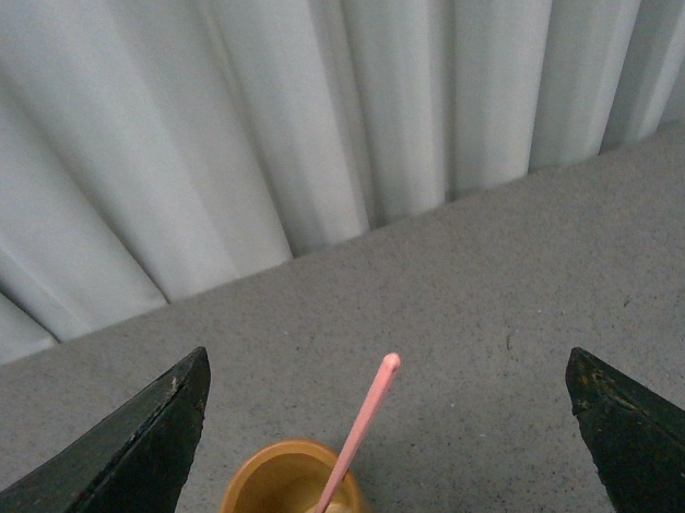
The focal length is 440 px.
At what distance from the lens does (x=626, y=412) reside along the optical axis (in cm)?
8.0

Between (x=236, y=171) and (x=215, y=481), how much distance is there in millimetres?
292

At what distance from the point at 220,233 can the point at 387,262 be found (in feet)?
0.618

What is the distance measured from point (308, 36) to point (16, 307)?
390 mm

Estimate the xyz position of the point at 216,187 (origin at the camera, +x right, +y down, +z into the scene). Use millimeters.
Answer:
(-130, -72, 452)

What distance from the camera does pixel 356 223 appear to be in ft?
1.620

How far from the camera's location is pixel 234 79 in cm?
41.3

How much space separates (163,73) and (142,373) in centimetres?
26.3

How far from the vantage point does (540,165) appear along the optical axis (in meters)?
0.537

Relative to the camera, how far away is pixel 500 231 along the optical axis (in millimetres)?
473

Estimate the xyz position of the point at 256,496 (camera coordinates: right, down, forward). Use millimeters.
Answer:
(-51, 143, 256)

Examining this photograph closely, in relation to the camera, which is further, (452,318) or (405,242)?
(405,242)

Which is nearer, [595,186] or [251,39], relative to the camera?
[251,39]

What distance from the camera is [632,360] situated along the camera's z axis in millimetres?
372

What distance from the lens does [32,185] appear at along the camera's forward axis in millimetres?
386

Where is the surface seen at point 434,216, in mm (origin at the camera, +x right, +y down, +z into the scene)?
(104, -45, 493)

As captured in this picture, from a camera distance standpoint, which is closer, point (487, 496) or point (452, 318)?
point (487, 496)

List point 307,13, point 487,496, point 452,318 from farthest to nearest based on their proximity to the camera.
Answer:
point 452,318 > point 307,13 > point 487,496

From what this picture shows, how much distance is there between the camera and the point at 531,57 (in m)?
0.469

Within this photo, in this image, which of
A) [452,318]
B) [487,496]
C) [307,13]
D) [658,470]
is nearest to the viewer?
[658,470]

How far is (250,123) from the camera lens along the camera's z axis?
45.1 cm

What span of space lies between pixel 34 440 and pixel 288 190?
13.63 inches

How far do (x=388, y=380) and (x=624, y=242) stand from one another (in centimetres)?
39.7
